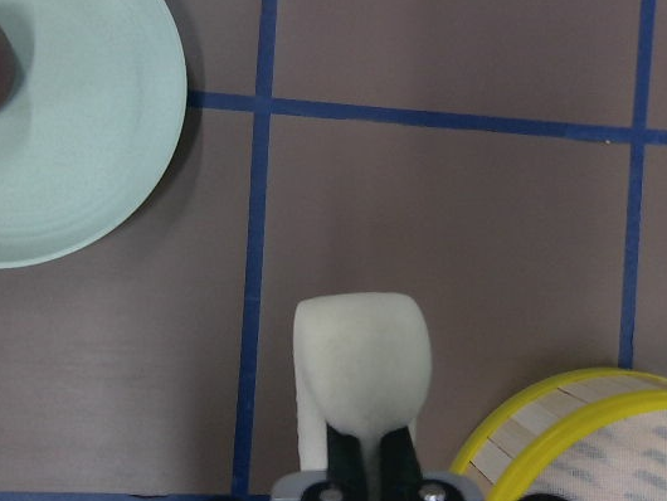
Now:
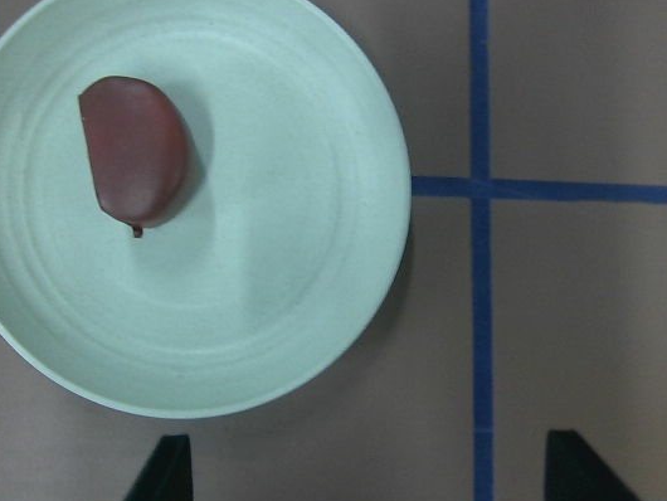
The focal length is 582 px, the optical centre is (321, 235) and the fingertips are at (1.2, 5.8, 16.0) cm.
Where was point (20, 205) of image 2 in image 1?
out of view
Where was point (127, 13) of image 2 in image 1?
out of view
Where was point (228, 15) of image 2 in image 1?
out of view
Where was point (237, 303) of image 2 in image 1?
[46, 187]
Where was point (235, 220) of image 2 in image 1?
[49, 119]
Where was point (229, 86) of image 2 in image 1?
[51, 10]
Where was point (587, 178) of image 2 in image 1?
[353, 100]
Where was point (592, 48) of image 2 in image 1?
out of view
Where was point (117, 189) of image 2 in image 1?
out of view
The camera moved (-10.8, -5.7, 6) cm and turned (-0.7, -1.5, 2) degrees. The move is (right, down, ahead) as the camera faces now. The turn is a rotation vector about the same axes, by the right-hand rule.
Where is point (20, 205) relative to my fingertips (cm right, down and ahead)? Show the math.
In image 1: out of view, so can't triangulate
Estimated depth ≈ 26.4 cm
Right of the camera = (x − centre x) × depth ÷ focal length = (20 − 321) × 26.4 ÷ 582 = -13.7 cm
Down from the camera = (y − centre y) × depth ÷ focal length = (205 − 235) × 26.4 ÷ 582 = -1.4 cm
From the fingertips = (right, down, depth) − fingertips = (-13.7, -1.4, 26.4) − (1.2, 5.8, 16.0) = (-14.9, -7.2, 10.4) cm
Is that point where the fingertips would close? no
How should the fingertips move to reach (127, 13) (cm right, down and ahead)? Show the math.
In image 1: out of view, so can't triangulate
Estimated depth ≈ 26.4 cm
Right of the camera = (x − centre x) × depth ÷ focal length = (127 − 321) × 26.4 ÷ 582 = -8.8 cm
Down from the camera = (y − centre y) × depth ÷ focal length = (13 − 235) × 26.4 ÷ 582 = -10.1 cm
From the fingertips = (right, down, depth) − fingertips = (-8.8, -10.1, 26.4) − (1.2, 5.8, 16.0) = (-10.0, -15.9, 10.4) cm
Is that point where the fingertips would close? no
